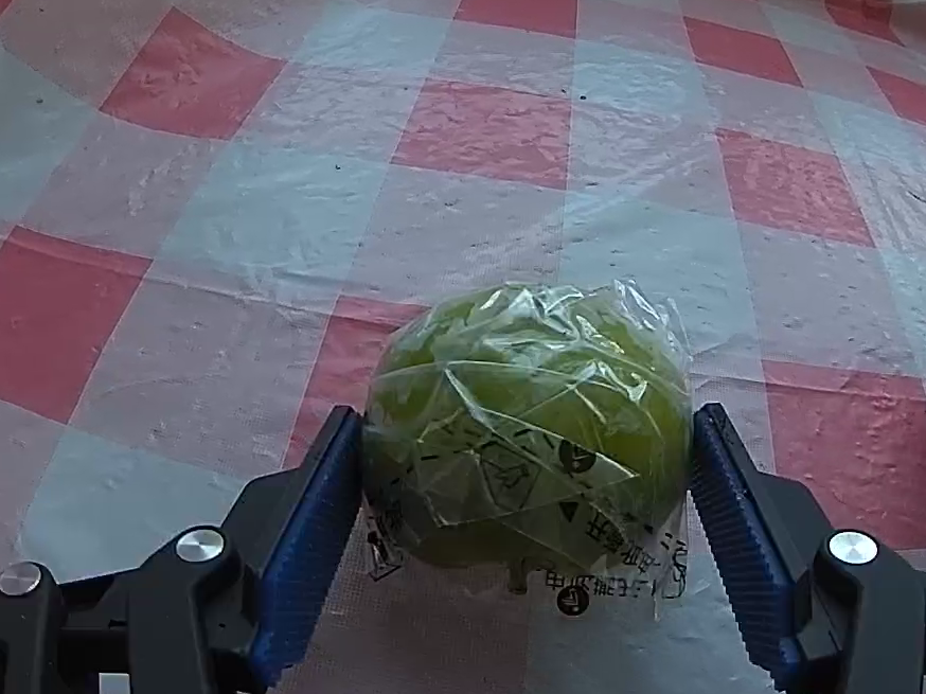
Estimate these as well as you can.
(1) I'm wondering whether the wrapped green fruit at (523,434) is less wide than 130 millimeters.
Solution: Yes.
(2) Report the depth value at the wrapped green fruit at (523,434). Give it in millimeters.
Solution: 90 millimeters.
(3) What is the distance between the wrapped green fruit at (523,434) and the checked tablecloth at (336,106), measured point to point, in millimeters?
Solution: 172 millimeters.
(4) camera to the checked tablecloth at (336,106) distance pls
Give it in millimeters.
Solution: 226 millimeters.
